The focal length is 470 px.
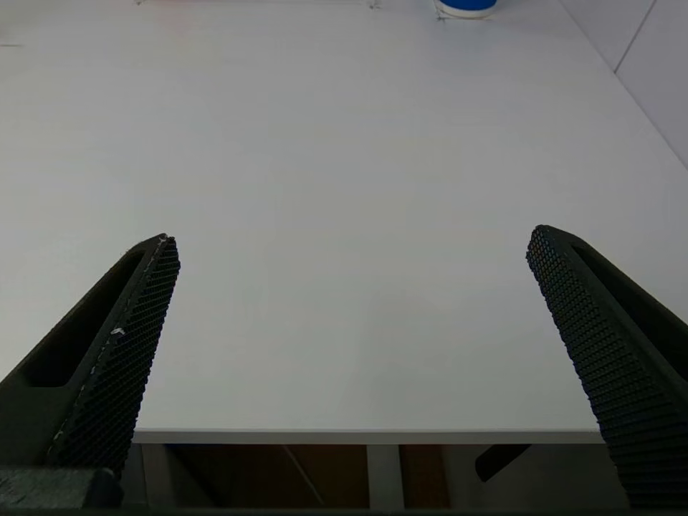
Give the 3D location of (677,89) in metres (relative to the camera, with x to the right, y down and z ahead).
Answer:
(0.237, -0.120, 0.346)

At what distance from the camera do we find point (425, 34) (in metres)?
0.438

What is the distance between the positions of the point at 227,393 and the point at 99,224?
0.135 metres

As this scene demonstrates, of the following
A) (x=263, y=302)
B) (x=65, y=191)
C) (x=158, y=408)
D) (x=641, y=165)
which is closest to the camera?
(x=158, y=408)

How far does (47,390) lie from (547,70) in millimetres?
443

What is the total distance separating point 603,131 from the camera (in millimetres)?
359

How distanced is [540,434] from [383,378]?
7.3 centimetres

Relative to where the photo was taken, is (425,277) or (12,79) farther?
(12,79)

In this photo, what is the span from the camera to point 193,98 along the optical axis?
353mm

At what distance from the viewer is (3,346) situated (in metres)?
0.216

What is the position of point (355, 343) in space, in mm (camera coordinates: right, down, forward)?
(5, 42, 231)

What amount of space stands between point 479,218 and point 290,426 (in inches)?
6.70

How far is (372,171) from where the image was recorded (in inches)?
12.32

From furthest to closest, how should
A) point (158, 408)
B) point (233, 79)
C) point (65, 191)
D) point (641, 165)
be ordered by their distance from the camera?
point (233, 79) > point (641, 165) > point (65, 191) > point (158, 408)

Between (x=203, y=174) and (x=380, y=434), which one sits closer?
(x=380, y=434)

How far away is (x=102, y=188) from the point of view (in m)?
0.287

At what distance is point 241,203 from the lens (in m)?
0.287

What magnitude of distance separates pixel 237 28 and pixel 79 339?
0.411 metres

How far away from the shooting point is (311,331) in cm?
23.4

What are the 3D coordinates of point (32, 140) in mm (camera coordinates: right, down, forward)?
(-218, -82, 313)

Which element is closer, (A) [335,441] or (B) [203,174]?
(A) [335,441]

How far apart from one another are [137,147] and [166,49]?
0.136m

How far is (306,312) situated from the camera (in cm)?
24.0
